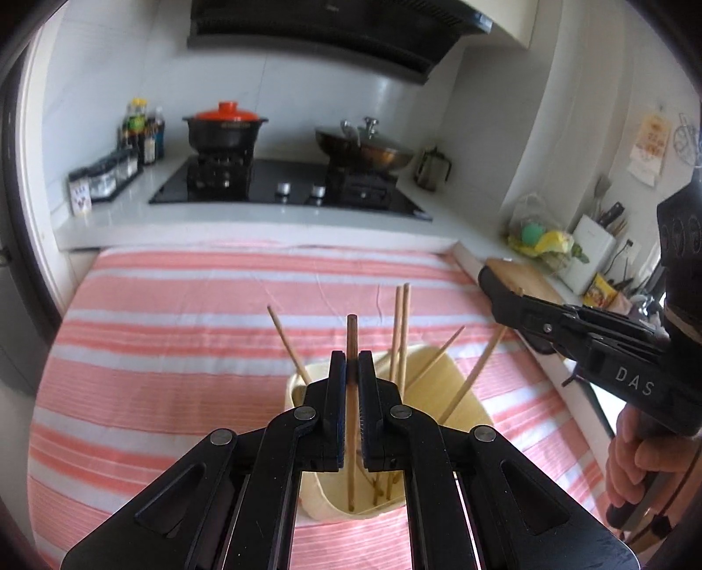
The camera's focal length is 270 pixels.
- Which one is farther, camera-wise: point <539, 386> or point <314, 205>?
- point <314, 205>
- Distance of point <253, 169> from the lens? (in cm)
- 74.3 cm
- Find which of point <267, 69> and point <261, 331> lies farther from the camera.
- point <267, 69>
